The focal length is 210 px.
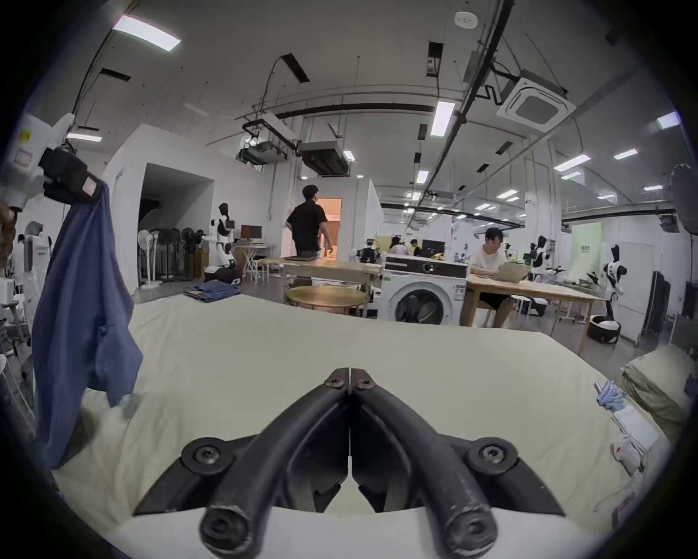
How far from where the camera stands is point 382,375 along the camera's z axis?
1.604 feet

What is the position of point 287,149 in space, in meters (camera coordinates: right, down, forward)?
(-1.909, -4.027, 5.426)

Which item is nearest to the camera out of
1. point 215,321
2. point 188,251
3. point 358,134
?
point 215,321

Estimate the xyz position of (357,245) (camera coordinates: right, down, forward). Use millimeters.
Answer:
(268, -1073, 6355)

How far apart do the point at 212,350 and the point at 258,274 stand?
14.133 feet

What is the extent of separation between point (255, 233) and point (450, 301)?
17.624 feet

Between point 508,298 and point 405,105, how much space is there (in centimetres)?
370.8

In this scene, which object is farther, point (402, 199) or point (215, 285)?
point (402, 199)

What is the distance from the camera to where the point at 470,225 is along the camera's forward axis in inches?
288.72

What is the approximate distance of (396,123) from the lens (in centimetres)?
539.2

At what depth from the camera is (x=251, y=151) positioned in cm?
457.9

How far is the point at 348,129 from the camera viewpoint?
19.630ft

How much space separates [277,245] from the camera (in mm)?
5970

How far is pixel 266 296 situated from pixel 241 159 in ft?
14.599

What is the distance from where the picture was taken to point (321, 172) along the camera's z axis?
18.946ft

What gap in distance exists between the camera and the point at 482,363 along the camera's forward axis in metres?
0.537

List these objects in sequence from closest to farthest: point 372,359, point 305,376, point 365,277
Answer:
point 305,376
point 372,359
point 365,277

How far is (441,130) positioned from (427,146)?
13.476ft

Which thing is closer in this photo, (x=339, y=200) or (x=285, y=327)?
(x=285, y=327)

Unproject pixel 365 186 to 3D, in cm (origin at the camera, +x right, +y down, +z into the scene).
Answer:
(50.9, -292.7, 604.7)

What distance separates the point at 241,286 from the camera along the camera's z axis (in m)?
3.620

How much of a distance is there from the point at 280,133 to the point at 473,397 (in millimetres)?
5234
